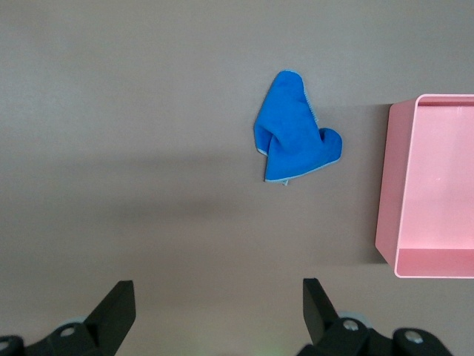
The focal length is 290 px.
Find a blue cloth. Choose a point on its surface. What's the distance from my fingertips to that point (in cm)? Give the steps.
Where the fingertips would meet: at (219, 283), depth ~ 16.4 cm
Blue cloth: at (298, 148), depth ~ 53.6 cm
Ahead = object depth - fingertip depth = 53.6 - 16.4 = 37.2 cm
Right of the fingertips ~ 12.3 cm
Down from the fingertips ~ -11.7 cm
Distance = sqrt(ahead**2 + right**2 + down**2) = sqrt(37.2**2 + 12.3**2 + (-11.7)**2) = 40.9 cm
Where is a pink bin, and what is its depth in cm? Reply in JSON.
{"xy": [425, 226], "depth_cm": 60.1}
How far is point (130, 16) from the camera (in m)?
0.529
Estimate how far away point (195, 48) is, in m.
0.538
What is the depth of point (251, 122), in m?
0.567
